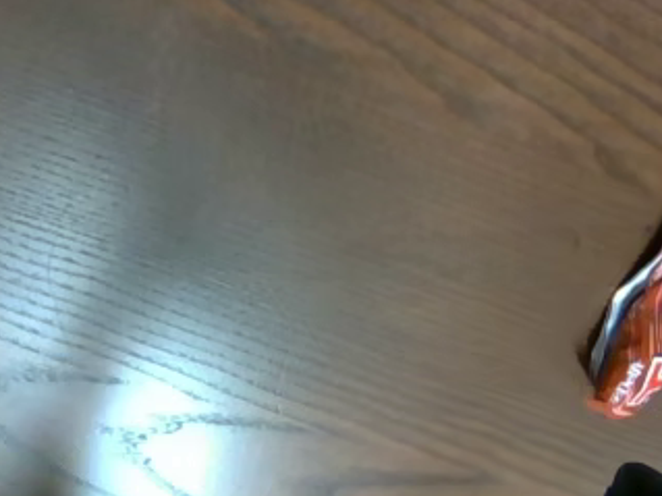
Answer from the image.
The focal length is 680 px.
A string stretched from the point at <173, 418> to the point at <189, 233> would measure ten centimetres.
The direct distance between the point at <438, 368> and the point at <542, 71> works out to sixteen centimetres.
The point at <438, 368> sits thirty-seven centimetres from the camera.
The point at <536, 61> and the point at <108, 270> are twenty-two centimetres apart.
The z-distance from the camera to the point at <536, 61> is thirty-two centimetres.
The point at <310, 463> appears at a camera distance of thirty-seven centimetres.
